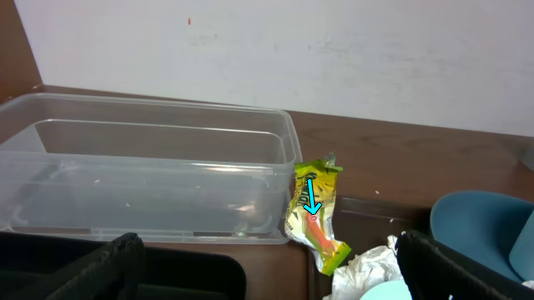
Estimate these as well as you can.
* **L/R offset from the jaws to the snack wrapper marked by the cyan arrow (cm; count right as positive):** +4.4
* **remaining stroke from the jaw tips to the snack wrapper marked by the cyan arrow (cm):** 14.1
